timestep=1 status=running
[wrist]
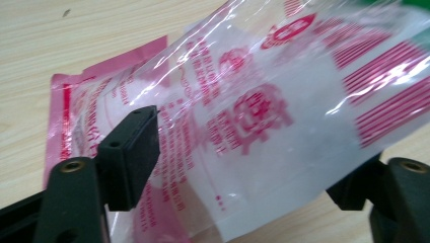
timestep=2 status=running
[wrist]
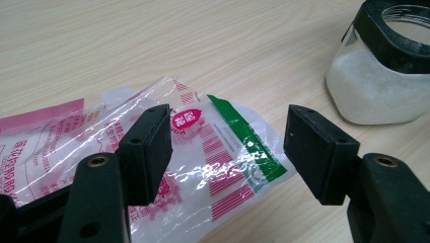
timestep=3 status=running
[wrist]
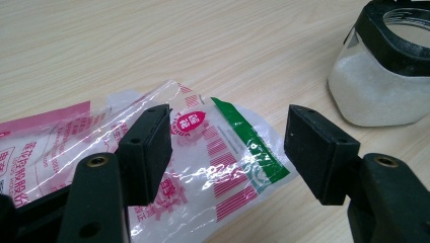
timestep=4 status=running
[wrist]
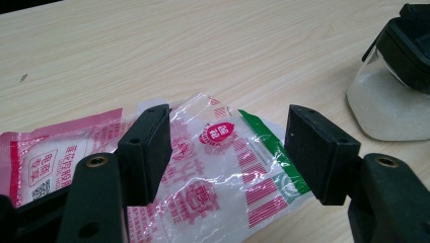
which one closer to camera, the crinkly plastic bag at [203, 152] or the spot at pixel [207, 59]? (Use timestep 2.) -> crinkly plastic bag at [203, 152]
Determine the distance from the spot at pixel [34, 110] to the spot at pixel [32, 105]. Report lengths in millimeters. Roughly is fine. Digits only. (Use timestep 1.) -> 6
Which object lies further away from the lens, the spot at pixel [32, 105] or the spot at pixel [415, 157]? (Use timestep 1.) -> spot at pixel [32, 105]
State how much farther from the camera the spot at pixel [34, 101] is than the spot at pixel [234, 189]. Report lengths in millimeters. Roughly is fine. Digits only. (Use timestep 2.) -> 98
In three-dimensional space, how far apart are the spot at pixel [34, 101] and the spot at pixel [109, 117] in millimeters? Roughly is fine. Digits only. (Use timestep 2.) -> 126
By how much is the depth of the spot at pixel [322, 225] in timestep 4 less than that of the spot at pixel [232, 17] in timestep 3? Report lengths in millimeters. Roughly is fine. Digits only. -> 155
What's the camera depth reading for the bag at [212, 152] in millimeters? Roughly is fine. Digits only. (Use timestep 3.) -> 145
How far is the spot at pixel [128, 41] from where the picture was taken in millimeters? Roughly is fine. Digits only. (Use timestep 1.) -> 225
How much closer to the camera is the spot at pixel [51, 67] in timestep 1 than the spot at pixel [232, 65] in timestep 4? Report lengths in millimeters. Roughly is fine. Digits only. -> 79
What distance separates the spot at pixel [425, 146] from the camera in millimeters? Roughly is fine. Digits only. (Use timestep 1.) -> 159
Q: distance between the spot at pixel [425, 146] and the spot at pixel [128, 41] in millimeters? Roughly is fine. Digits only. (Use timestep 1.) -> 270
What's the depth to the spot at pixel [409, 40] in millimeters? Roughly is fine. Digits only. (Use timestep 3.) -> 188
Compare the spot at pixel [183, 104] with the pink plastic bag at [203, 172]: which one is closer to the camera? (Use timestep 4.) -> pink plastic bag at [203, 172]
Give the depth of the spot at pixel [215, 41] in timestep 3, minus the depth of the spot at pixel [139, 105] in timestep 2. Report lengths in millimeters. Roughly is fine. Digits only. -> 122
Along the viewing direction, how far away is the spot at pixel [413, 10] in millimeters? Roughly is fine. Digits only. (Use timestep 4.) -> 188
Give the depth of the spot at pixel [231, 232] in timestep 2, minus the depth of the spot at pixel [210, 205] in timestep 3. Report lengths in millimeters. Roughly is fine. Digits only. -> 26
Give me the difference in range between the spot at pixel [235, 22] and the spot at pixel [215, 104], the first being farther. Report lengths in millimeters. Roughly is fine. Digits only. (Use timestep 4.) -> 168
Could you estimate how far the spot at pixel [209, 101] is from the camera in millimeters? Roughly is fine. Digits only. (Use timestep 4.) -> 183
